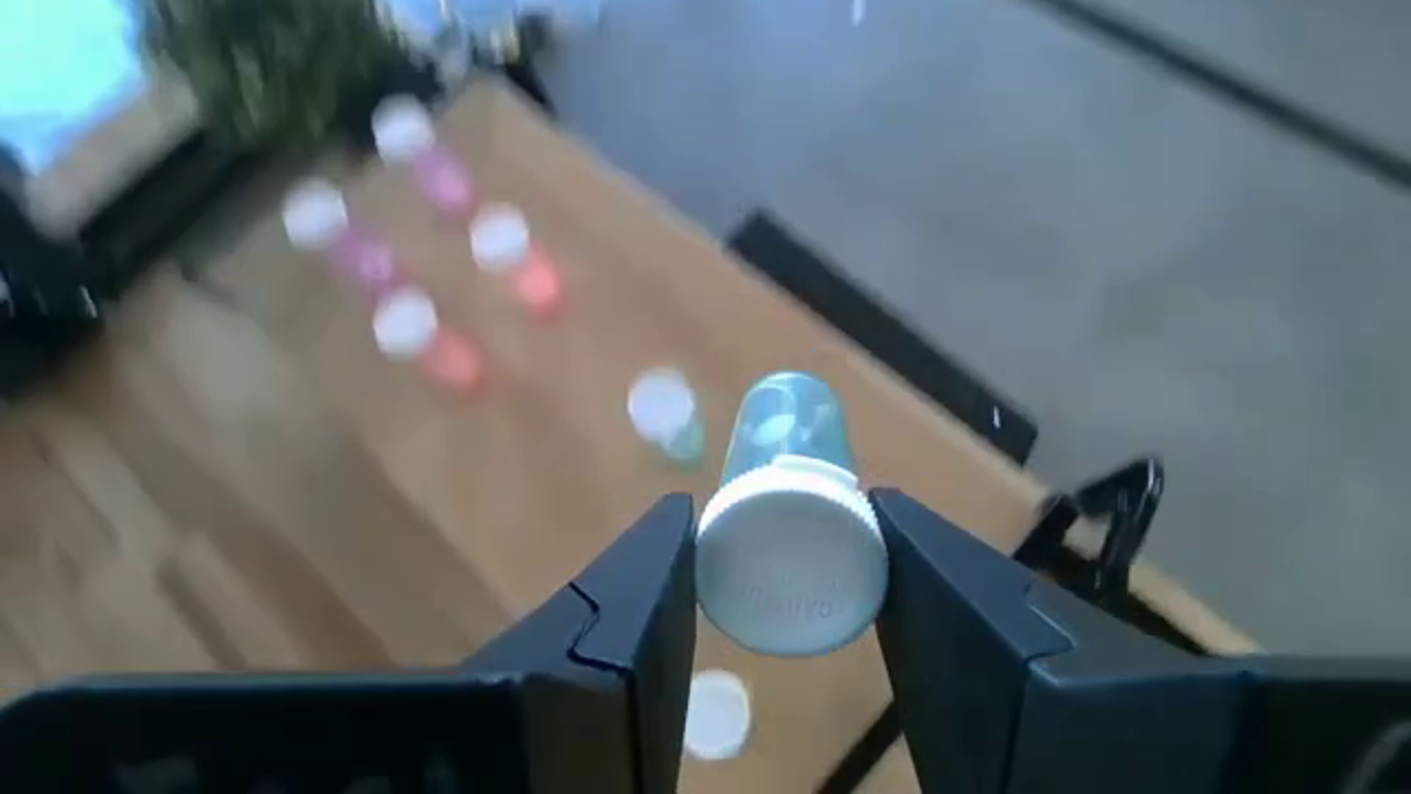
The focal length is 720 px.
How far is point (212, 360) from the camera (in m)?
0.559
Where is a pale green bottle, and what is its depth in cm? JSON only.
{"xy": [785, 530], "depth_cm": 9.3}
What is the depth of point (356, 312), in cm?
38.9
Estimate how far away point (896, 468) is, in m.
0.330
